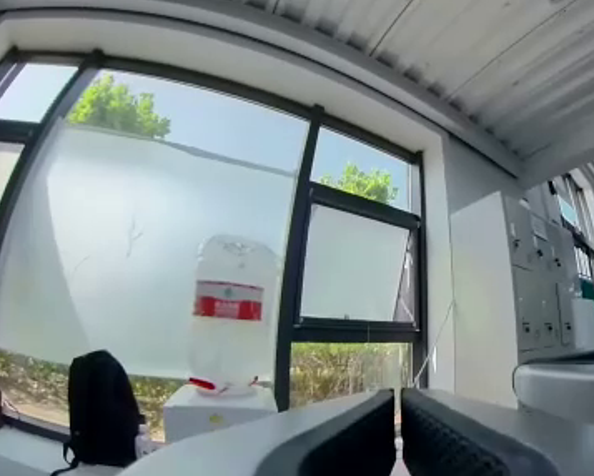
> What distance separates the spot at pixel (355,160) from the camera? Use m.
1.865
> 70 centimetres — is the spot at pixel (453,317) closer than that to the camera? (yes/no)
No
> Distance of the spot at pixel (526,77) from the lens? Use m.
1.200
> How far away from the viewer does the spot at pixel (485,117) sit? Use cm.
169.2
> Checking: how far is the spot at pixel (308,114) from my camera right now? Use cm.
179.3
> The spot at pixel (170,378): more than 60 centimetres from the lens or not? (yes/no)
Yes
